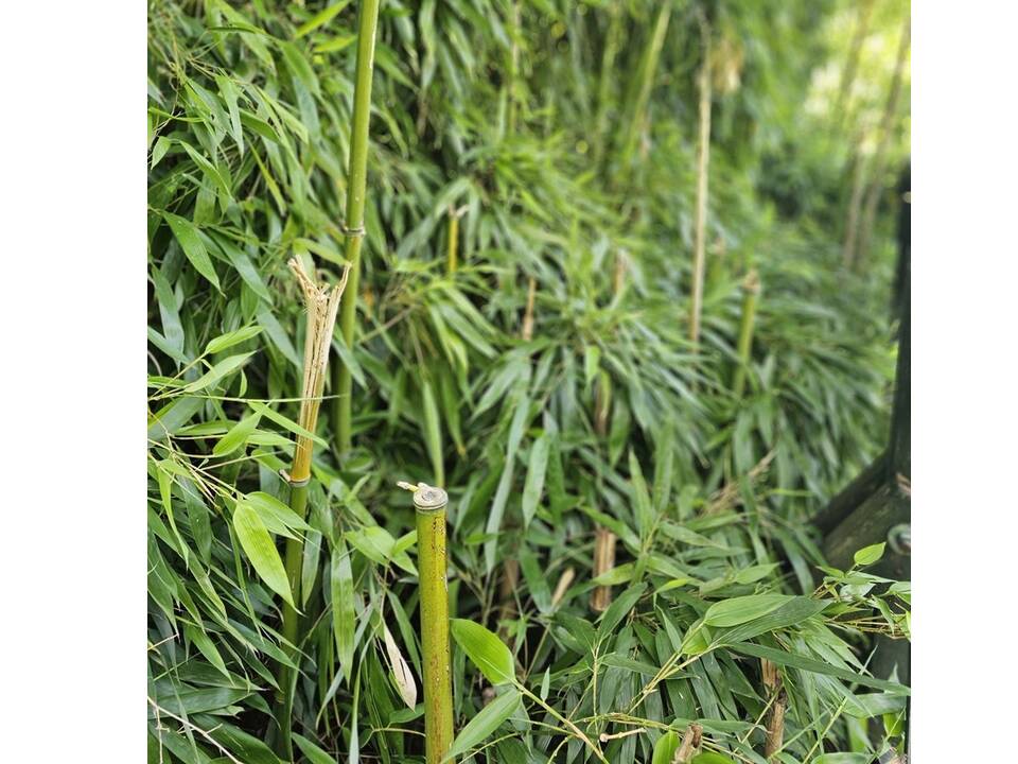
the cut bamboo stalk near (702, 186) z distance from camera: 8.3 ft.
